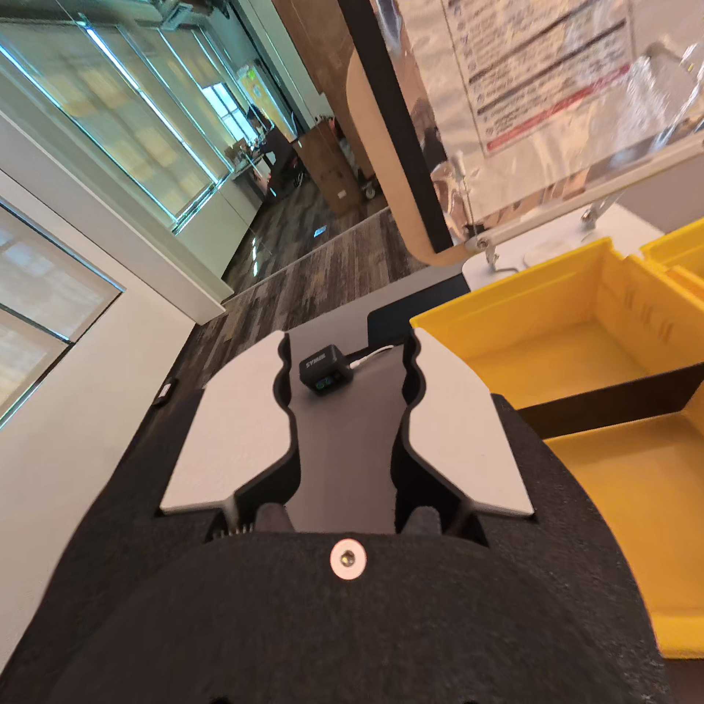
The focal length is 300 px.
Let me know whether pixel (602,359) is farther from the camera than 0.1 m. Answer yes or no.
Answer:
Yes
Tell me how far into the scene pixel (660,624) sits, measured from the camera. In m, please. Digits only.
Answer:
0.175
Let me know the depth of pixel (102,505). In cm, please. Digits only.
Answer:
6.0
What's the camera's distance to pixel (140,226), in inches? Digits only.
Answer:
113.5
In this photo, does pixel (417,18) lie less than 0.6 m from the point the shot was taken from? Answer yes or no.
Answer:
Yes
